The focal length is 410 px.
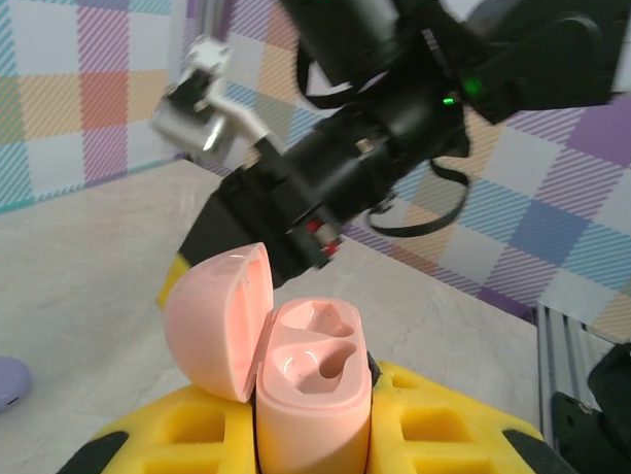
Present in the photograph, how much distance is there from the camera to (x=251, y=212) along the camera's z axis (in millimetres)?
209

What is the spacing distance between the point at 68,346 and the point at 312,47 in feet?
1.184

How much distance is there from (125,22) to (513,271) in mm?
748

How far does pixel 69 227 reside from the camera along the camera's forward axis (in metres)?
0.540

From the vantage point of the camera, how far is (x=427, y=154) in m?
0.235

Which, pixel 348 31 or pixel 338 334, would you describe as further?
pixel 348 31

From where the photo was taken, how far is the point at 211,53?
21.3 centimetres

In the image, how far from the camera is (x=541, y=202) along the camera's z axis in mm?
633

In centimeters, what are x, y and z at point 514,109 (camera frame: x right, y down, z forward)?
(10.0, -6.4, 20.3)

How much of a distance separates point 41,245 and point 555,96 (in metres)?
0.554

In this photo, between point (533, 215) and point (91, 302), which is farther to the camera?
point (533, 215)

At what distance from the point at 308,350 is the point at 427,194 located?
0.668 metres

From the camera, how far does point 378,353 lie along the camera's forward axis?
489 mm

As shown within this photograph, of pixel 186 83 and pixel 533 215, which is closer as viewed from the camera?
pixel 186 83

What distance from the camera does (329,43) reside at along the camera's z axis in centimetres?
20.8

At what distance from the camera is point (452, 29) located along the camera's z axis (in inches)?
7.82

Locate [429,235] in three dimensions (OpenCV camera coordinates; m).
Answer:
(0.206, -0.003, 0.732)

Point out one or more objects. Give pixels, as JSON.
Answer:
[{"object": "charging case", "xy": [312, 388]}]
